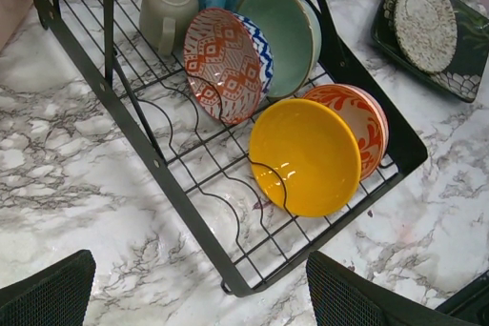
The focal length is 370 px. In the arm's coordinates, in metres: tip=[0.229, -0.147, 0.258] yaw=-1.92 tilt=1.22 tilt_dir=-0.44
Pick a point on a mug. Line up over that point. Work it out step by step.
Mug: at (170, 2)
Spot straight below the gripper: (152, 309)
Error right in the picture ≈ -0.003 m
Error up in the picture ≈ 0.306 m
Picture right, in the arm's axes = (cos(yaw), sin(yaw)) = (cos(-1.92), sin(-1.92)) = (-0.342, -0.940)
Picture up, in the arm's axes = (-sin(yaw), cos(yaw)) = (0.940, -0.342)
Move = error right × picture right + error up × picture up = -0.003 × (-0.342, -0.940) + 0.306 × (0.940, -0.342) = (0.289, -0.102) m
Target = tip + move = (0.229, -0.147) + (0.289, -0.102) = (0.518, -0.249) m
Distance to move = √(0.289² + (-0.102)²) = 0.306 m
Lined up before the move (within 0.02 m)? 0.306 ≥ 0.02, so no
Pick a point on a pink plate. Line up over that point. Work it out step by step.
Pink plate: at (220, 55)
Spot straight below the gripper: (152, 309)
Error right in the picture ≈ 0.060 m
Error up in the picture ≈ 0.277 m
Picture right, in the arm's axes = (cos(yaw), sin(yaw)) = (cos(-1.92), sin(-1.92)) = (-0.342, -0.940)
Picture up, in the arm's axes = (-sin(yaw), cos(yaw)) = (0.940, -0.342)
Move = error right × picture right + error up × picture up = 0.060 × (-0.342, -0.940) + 0.277 × (0.940, -0.342) = (0.240, -0.151) m
Target = tip + move = (0.229, -0.147) + (0.240, -0.151) = (0.469, -0.298) m
Distance to move = √(0.240² + (-0.151)²) = 0.284 m
Lined up before the move (within 0.02 m)? 0.284 ≥ 0.02, so no
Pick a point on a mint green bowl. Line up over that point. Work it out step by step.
Mint green bowl: at (274, 8)
Spot straight below the gripper: (152, 309)
Error right in the picture ≈ 0.105 m
Error up in the picture ≈ 0.305 m
Picture right, in the arm's axes = (cos(yaw), sin(yaw)) = (cos(-1.92), sin(-1.92)) = (-0.342, -0.940)
Picture up, in the arm's axes = (-sin(yaw), cos(yaw)) = (0.940, -0.342)
Move = error right × picture right + error up × picture up = 0.105 × (-0.342, -0.940) + 0.305 × (0.940, -0.342) = (0.251, -0.203) m
Target = tip + move = (0.229, -0.147) + (0.251, -0.203) = (0.480, -0.350) m
Distance to move = √(0.251² + (-0.203)²) = 0.323 m
Lined up before the move (within 0.02 m)? 0.323 ≥ 0.02, so no
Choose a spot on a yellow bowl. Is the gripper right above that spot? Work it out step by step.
Yellow bowl: at (301, 140)
Spot straight below the gripper: (152, 309)
Error right in the picture ≈ 0.139 m
Error up in the picture ≈ 0.165 m
Picture right, in the arm's axes = (cos(yaw), sin(yaw)) = (cos(-1.92), sin(-1.92)) = (-0.342, -0.940)
Picture up, in the arm's axes = (-sin(yaw), cos(yaw)) = (0.940, -0.342)
Move = error right × picture right + error up × picture up = 0.139 × (-0.342, -0.940) + 0.165 × (0.940, -0.342) = (0.108, -0.187) m
Target = tip + move = (0.229, -0.147) + (0.108, -0.187) = (0.337, -0.334) m
Distance to move = √(0.108² + (-0.187)²) = 0.216 m
Lined up (within 0.02 m)? 0.216 ≥ 0.02, so no
